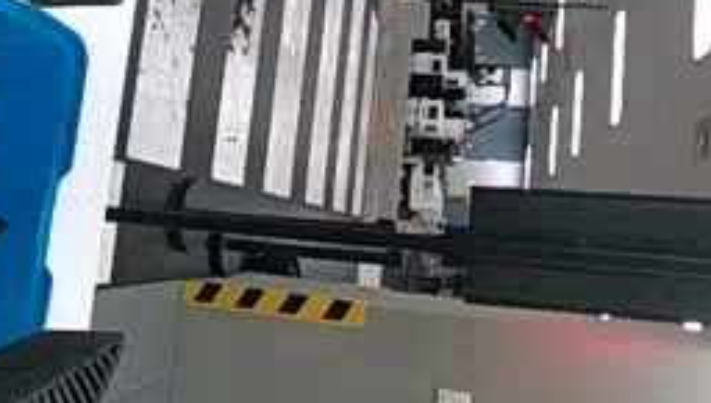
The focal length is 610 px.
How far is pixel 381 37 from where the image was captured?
277.96 inches

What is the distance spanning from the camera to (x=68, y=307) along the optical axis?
64.4cm

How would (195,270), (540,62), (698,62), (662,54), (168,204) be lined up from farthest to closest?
(540,62) → (662,54) → (698,62) → (195,270) → (168,204)

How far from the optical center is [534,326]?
2.338 meters

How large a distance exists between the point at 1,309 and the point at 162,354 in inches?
81.50

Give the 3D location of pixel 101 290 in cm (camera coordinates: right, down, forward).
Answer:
(-84.1, 29.2, 198.5)

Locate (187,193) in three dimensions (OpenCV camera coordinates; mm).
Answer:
(-708, -37, 2518)

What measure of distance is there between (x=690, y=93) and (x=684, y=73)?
0.812ft

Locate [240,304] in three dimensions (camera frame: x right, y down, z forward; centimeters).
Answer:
(-48.1, 42.3, 251.8)

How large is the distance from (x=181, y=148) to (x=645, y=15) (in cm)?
505.3

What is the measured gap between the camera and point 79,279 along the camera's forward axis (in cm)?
65.8

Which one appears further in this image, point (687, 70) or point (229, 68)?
point (687, 70)

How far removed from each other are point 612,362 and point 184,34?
2070mm

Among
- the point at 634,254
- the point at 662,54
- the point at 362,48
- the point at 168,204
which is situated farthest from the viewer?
the point at 362,48

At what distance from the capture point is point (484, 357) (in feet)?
7.727

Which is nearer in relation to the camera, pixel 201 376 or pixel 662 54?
pixel 201 376

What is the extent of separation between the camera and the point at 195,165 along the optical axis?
102.43 inches

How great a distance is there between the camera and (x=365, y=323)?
2.435 meters

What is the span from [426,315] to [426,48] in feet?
25.210

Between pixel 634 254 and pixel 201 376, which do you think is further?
pixel 201 376

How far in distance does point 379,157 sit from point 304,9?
145.83 inches

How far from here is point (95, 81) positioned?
649mm

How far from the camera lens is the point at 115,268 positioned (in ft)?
6.826
